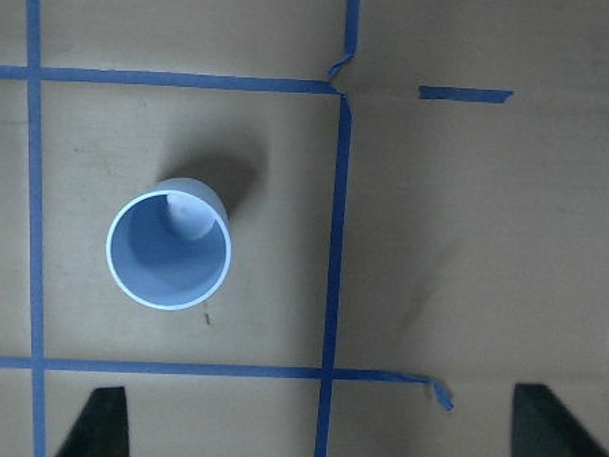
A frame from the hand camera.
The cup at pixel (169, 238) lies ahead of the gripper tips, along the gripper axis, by 13.3 in.
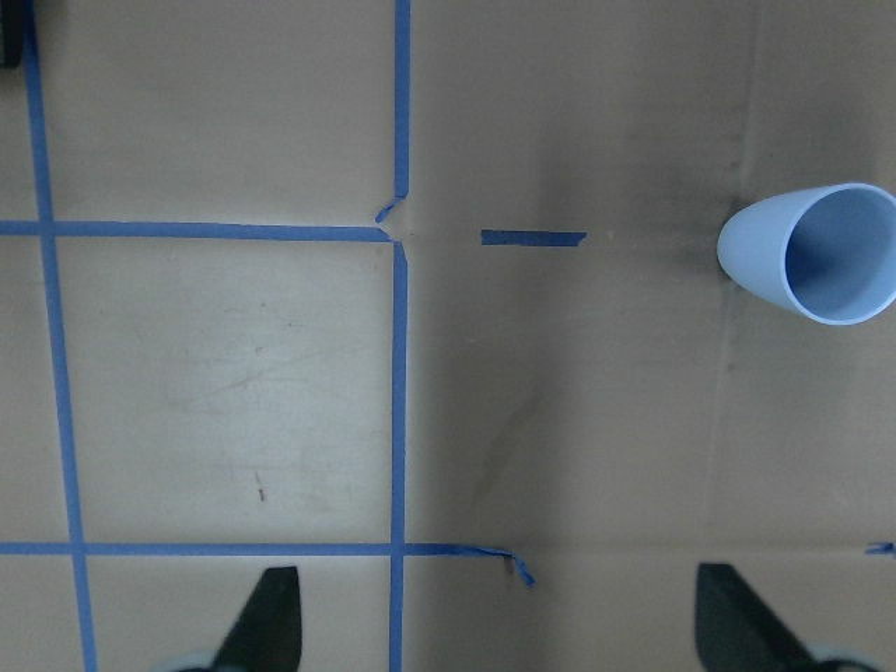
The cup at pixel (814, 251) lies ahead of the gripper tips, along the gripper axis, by 11.3 in.
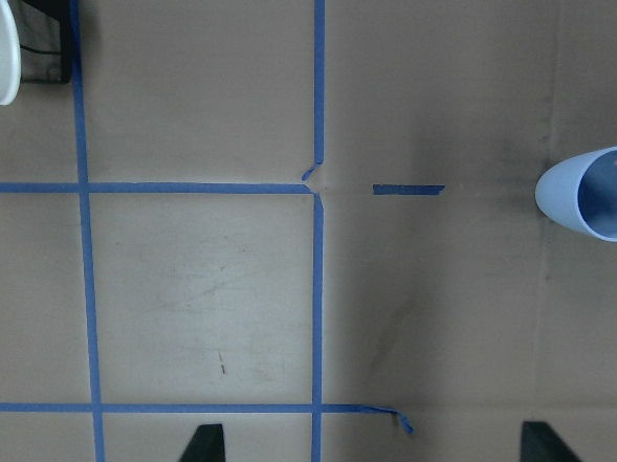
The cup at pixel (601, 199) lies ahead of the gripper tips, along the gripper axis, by 12.8 in.
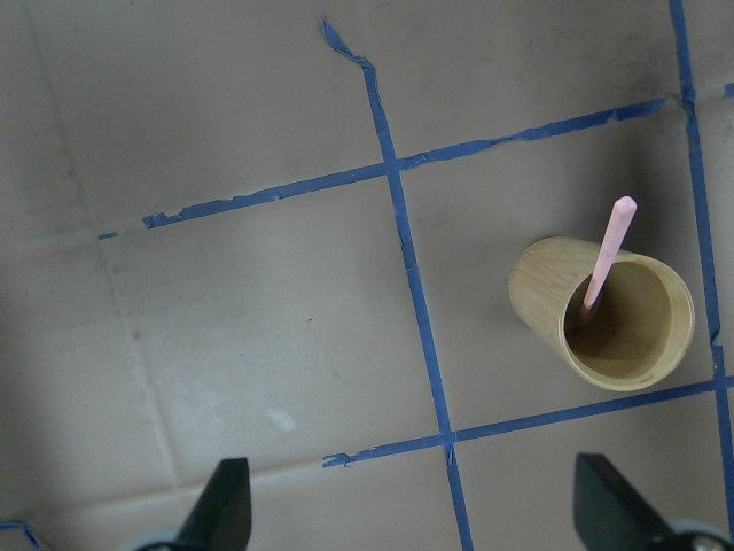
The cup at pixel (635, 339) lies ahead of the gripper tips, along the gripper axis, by 7.8 in.
